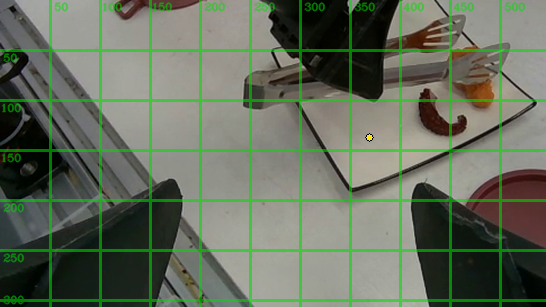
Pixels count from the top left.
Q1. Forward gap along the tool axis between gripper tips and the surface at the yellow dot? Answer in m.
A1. 0.217 metres

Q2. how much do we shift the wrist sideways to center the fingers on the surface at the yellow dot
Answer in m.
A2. right 0.064 metres

